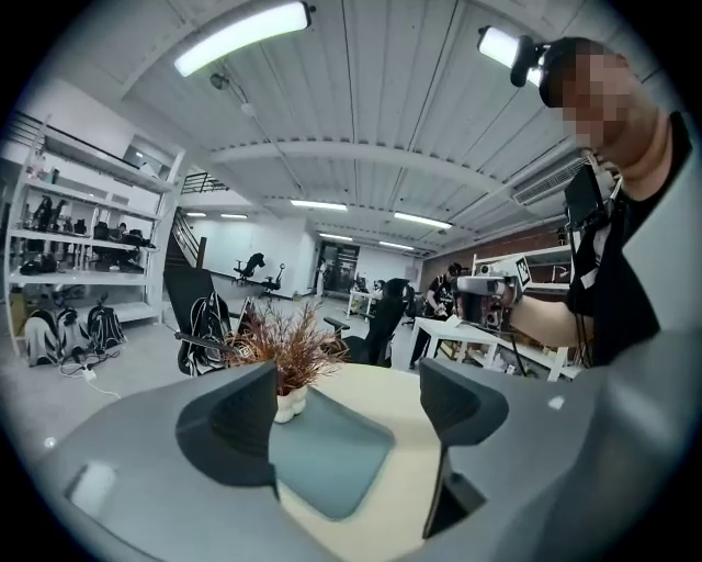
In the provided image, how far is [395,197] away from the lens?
3166 mm

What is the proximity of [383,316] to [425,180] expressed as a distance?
2.485 meters

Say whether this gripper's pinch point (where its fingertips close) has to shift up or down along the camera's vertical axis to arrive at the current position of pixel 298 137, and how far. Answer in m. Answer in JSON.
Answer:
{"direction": "up", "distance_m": 2.073}

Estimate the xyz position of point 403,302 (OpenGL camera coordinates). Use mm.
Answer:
(395, -166, -1187)

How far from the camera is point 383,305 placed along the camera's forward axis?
1.184 metres

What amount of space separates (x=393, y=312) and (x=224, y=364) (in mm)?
1127

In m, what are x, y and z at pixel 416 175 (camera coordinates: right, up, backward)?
(1.067, 1.691, -2.295)

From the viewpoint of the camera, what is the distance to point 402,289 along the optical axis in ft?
4.017

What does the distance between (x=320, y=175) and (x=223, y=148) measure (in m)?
1.877

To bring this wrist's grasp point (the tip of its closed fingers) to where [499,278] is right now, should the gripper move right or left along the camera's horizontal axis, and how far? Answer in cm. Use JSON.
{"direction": "right", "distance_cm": 28.0}

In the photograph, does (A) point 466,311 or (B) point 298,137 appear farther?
(B) point 298,137

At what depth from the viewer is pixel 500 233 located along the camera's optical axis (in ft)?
9.028

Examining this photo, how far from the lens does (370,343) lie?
3.949 feet

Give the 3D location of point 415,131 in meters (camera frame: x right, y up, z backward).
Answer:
(0.764, 1.744, -1.469)

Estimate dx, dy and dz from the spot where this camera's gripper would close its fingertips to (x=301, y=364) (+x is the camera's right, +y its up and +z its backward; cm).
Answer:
(-9.8, -10.3, -16.9)

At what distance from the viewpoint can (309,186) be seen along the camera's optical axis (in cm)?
331.0

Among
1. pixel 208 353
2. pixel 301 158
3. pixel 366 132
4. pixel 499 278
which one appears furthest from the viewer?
pixel 301 158

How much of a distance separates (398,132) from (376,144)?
372mm

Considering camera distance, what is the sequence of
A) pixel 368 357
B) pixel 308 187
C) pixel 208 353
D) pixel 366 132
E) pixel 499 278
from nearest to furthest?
pixel 499 278, pixel 208 353, pixel 368 357, pixel 366 132, pixel 308 187

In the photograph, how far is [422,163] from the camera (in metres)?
1.851

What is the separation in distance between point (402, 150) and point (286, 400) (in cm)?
266.2

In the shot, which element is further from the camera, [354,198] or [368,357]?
[354,198]

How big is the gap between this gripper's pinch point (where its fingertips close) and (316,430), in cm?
33.2

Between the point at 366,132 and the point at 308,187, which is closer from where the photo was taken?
the point at 366,132

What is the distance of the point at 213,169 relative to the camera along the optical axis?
7.540 feet

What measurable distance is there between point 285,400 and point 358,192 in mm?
3717

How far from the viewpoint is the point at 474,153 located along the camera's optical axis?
147.5 centimetres
